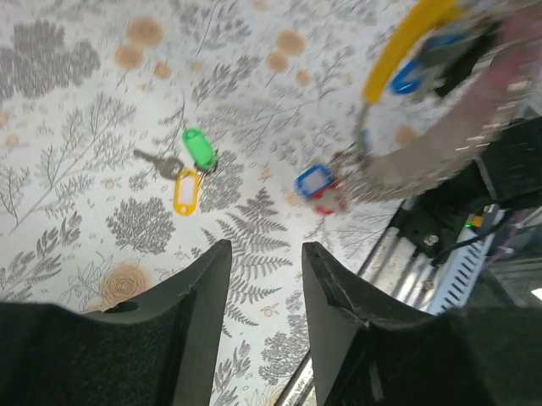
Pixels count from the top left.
When the green-tagged key is moved to the glossy yellow plastic tag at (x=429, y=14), does it go right or left in the photo? -> right
quick depth q: does the green-tagged key need to go farther from the cam or closer to the cam to get to the glossy yellow plastic tag? -> closer
To get the glossy yellow plastic tag to the green-tagged key, which way does it have to go in the frame: down or up? -> down
Would the gripper, opening to 1 centimeter, be wide enough for the green-tagged key? -> nope
